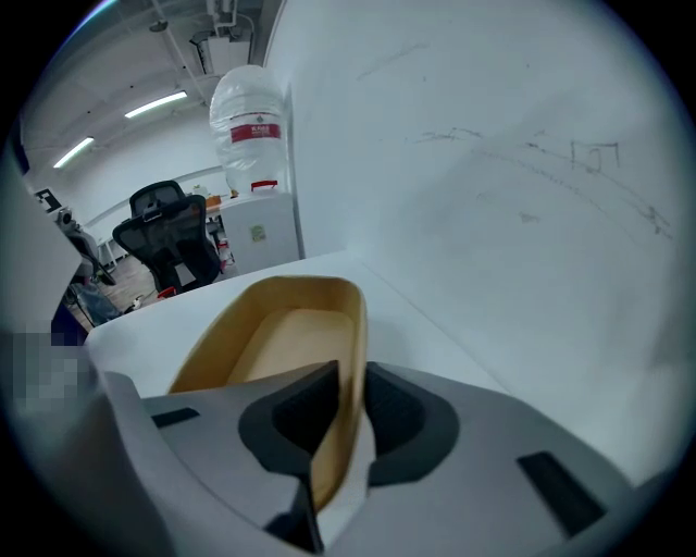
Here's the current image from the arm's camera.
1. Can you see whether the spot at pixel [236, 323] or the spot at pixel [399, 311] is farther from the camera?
Farther: the spot at pixel [399, 311]
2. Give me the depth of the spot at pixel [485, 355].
Depth: 133 millimeters.
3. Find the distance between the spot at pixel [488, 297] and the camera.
Roughly 123 millimeters.
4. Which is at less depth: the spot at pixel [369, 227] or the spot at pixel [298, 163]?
The spot at pixel [369, 227] is in front.
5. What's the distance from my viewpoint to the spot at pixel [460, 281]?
Close to 146 millimeters.
